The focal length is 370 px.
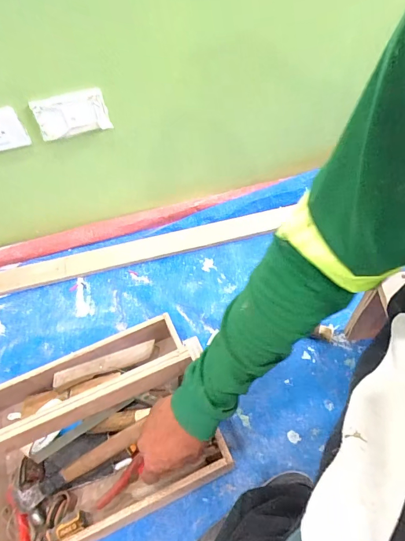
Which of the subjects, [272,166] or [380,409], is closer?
[380,409]

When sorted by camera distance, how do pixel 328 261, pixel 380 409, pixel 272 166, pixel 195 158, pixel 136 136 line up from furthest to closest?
pixel 272 166 > pixel 195 158 > pixel 136 136 > pixel 328 261 > pixel 380 409

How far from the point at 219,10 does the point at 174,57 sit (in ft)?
0.333

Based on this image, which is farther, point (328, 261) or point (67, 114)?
point (67, 114)

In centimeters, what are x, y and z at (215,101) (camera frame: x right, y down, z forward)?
(2.7, -34.5, 75.8)

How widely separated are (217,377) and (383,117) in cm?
30.7

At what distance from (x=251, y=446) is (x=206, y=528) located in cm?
13.6

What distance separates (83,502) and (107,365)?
21.0cm

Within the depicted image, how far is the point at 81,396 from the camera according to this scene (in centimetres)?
49.0

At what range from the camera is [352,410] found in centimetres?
27.6

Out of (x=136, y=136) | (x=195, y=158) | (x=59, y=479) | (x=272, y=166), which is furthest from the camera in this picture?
(x=272, y=166)

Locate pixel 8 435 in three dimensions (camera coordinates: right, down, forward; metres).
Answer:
(-0.244, 0.208, 0.469)

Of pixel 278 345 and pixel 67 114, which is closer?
pixel 278 345

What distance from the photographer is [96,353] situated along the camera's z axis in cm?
65.0

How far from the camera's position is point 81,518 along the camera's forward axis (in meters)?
0.539

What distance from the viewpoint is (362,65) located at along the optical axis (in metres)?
0.834

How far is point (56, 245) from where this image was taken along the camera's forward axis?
2.758ft

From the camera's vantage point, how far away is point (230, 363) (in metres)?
0.413

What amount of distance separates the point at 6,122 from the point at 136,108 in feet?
0.738

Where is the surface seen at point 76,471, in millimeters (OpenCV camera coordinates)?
(-190, 303, 562)

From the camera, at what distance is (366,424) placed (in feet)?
0.847

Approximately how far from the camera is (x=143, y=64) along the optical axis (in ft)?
2.095

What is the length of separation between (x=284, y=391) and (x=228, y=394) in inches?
10.98
